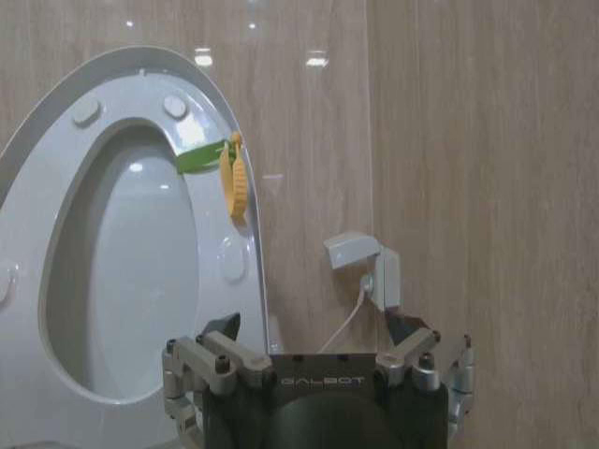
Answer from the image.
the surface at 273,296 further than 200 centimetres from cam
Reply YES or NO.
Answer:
NO
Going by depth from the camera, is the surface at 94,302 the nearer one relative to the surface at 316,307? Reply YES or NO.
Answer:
YES
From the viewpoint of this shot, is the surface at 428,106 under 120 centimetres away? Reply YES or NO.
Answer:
YES
